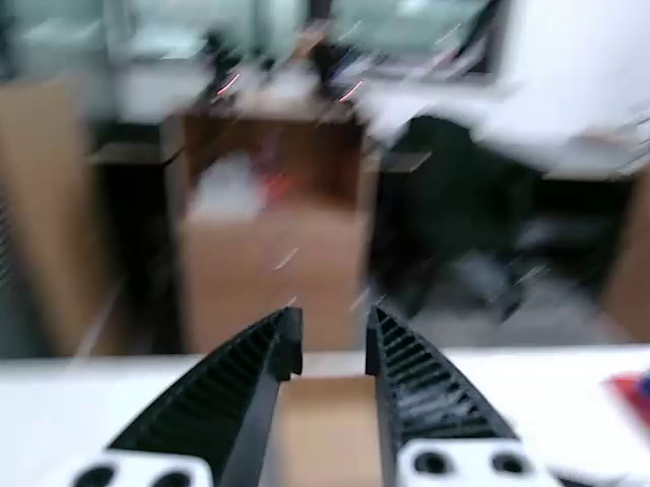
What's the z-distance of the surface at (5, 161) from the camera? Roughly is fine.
0.99 metres

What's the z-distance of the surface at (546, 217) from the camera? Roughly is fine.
2.36 metres

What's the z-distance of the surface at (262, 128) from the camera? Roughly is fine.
1.38 metres

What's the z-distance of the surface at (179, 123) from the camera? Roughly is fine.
1.19 metres

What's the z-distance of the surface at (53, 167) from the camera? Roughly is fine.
1.18 metres

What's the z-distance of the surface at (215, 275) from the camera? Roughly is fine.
1.37 metres

